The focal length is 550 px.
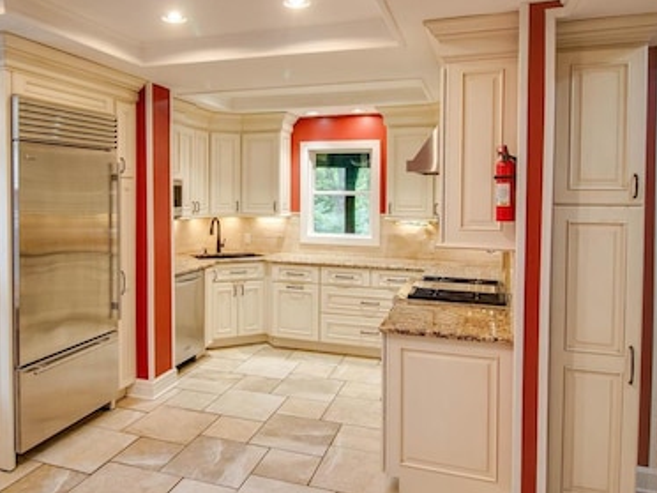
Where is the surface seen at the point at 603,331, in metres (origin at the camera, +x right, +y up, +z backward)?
(1.26, -0.39, -2.80)

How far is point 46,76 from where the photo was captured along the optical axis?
312cm

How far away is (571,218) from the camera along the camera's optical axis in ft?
9.13

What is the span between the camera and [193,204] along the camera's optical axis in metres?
5.50

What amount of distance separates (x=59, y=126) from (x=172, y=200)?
4.50 ft

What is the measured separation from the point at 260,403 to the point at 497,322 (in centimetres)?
198

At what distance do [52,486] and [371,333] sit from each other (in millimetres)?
3302

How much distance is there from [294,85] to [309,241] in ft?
7.93

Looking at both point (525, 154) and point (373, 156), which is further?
point (373, 156)

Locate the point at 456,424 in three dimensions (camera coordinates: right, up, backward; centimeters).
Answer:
(64, -91, -298)

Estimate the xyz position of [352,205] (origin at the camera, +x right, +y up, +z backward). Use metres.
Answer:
(0.24, 0.46, -6.21)

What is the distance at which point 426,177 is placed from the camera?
18.4 ft

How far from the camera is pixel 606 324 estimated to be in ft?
9.18

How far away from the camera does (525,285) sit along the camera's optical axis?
2.69 metres

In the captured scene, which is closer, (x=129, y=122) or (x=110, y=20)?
(x=110, y=20)

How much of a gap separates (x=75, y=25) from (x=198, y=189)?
276 centimetres

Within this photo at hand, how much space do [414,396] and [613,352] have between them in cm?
95

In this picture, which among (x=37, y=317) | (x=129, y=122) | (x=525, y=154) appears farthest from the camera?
(x=129, y=122)

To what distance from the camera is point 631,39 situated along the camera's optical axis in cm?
267

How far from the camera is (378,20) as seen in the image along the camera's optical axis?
10.3 ft

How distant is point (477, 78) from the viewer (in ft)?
9.47

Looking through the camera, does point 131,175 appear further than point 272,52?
Yes

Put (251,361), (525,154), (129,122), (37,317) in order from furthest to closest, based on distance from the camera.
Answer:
(251,361) > (129,122) > (37,317) > (525,154)
